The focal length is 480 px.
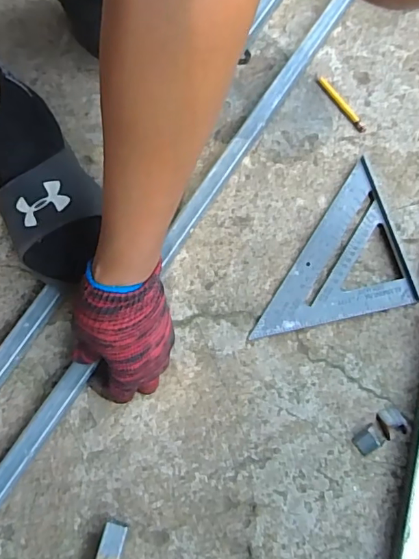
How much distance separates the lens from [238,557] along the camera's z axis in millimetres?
428

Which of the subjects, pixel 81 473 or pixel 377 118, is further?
pixel 377 118

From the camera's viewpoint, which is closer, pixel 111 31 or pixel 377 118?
pixel 111 31

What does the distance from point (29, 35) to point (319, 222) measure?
0.475m

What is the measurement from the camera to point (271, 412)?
474 millimetres

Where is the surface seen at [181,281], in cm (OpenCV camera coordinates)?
(-3.0, 0.3, 52.3)

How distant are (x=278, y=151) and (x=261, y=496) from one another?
38.1 centimetres

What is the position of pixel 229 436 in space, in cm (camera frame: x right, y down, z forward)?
(1.9, 15.3, 46.6)

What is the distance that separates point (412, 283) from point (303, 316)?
0.116 meters

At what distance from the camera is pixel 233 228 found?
54.6 centimetres

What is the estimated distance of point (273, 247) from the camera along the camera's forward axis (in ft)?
1.762

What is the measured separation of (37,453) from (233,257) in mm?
283

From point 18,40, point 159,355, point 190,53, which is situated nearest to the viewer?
point 190,53

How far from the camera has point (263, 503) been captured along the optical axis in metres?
0.444

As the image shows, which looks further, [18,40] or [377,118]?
[18,40]

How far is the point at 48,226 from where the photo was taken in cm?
47.7

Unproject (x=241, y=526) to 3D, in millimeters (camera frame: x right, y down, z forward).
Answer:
(29, 225, 437)

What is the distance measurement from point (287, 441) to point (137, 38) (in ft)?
1.207

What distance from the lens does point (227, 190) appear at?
0.561 meters

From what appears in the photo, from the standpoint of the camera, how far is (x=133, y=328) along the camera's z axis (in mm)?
409

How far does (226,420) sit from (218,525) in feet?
0.303

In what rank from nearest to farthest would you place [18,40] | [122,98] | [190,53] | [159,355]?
[190,53] < [122,98] < [159,355] < [18,40]

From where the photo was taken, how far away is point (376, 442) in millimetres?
453
